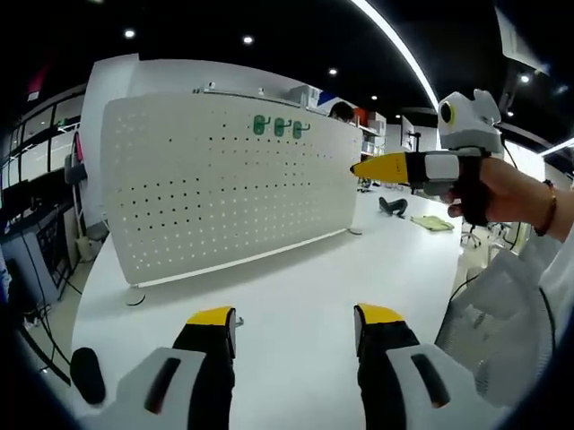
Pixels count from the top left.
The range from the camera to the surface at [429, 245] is 0.560 metres.
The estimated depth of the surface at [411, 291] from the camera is 0.339 metres.
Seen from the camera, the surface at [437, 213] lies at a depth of 1.039 metres.
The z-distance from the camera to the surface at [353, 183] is 0.628 metres.
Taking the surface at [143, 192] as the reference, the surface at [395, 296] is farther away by 0.071 metres.
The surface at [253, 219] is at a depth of 0.424 metres.
